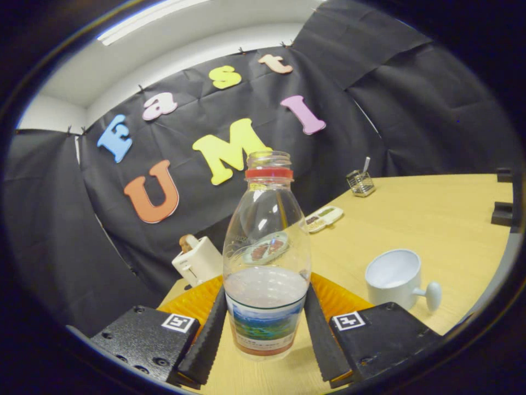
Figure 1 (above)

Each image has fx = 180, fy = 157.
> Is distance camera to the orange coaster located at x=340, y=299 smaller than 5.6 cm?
Nope
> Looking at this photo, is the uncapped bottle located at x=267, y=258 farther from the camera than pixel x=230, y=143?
Nope
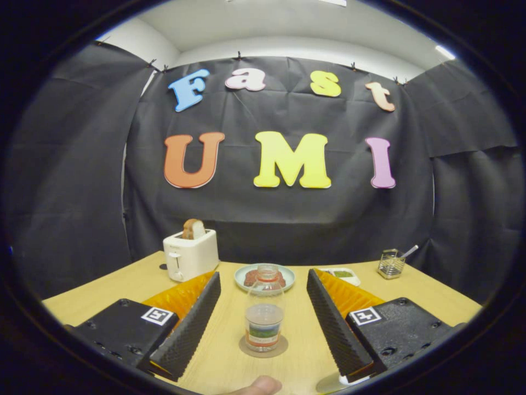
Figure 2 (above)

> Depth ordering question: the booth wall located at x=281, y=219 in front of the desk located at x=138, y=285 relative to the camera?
Nope
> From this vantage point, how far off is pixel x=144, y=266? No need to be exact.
56 cm
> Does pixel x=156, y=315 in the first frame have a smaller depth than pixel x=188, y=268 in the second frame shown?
Yep
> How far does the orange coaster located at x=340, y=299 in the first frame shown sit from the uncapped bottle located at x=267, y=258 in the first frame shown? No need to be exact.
6 cm
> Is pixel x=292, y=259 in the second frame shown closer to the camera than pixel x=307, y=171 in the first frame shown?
Yep
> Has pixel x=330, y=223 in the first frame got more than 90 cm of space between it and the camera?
Nope
